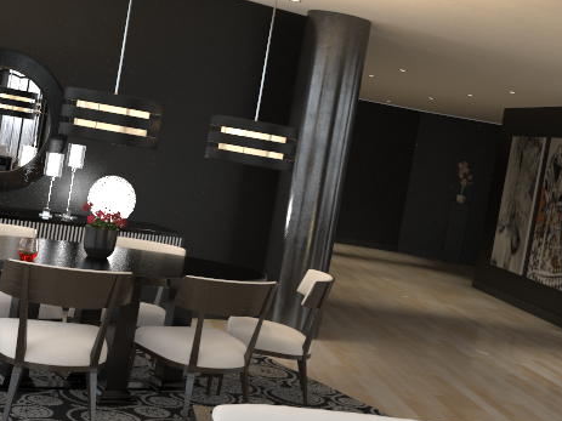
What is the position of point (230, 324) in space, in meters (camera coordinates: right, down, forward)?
(-0.31, 0.70, 6.68)

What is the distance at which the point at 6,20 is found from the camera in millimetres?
8151

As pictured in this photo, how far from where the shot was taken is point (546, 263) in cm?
1331

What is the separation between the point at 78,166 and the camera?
27.2 feet

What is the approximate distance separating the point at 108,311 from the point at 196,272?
2.79 feet

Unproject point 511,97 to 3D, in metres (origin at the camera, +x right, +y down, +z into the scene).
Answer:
(3.02, -1.48, 13.84)

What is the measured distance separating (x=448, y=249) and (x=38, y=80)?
12779mm

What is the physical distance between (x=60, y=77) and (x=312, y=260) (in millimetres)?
2478

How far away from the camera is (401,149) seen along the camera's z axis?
20.2m

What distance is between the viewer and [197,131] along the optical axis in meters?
9.05

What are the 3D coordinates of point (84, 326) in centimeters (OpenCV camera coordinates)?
(-102, 61, 576)

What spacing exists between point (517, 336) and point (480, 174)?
29.9 ft

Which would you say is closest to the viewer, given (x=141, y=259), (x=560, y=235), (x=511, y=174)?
(x=141, y=259)

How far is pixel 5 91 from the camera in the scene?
8.20 m

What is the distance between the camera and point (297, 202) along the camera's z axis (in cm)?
895

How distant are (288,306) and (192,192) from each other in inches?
49.1

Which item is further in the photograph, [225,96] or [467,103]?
[467,103]

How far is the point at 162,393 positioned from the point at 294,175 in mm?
3057

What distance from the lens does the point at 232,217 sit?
9.33m

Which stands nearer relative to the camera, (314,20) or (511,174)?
(314,20)

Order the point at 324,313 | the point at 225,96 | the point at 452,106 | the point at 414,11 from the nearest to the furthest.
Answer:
the point at 414,11, the point at 225,96, the point at 324,313, the point at 452,106

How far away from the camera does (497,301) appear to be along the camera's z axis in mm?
14468

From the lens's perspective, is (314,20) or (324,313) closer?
(314,20)
